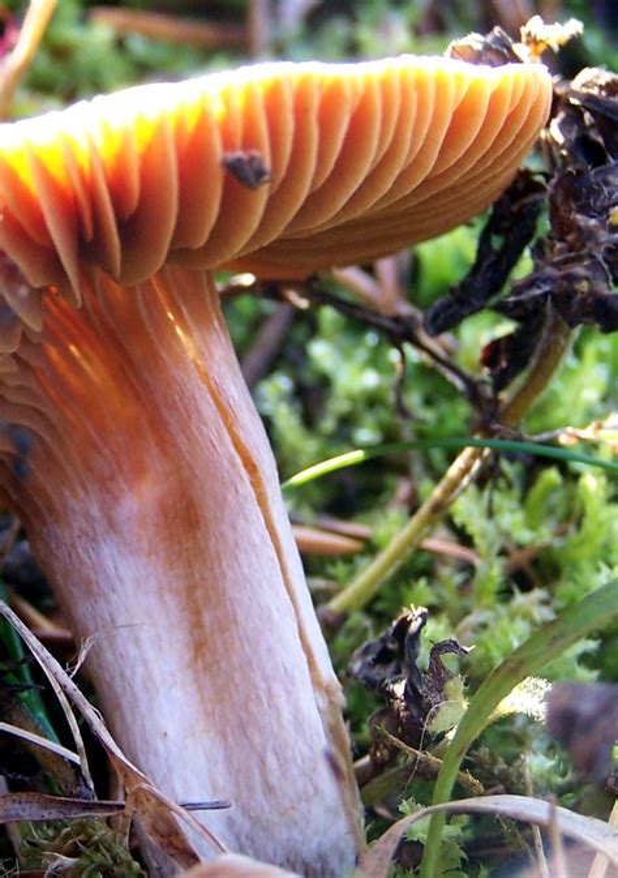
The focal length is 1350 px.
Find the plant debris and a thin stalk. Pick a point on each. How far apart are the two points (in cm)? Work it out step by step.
Plant debris: pixel (403, 681), depth ≈ 9.6 cm
Thin stalk: pixel (458, 471), depth ≈ 11.2 cm
Difference across the image ≈ 1.6 cm
Depth difference = 11.2 − 9.6 = 1.6 cm
Total distance = √(difference across the image² + depth difference²) = √(1.6² + 1.6²) = 2.3 cm
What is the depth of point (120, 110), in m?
0.081
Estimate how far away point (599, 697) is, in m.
0.093
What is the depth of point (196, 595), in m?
0.097
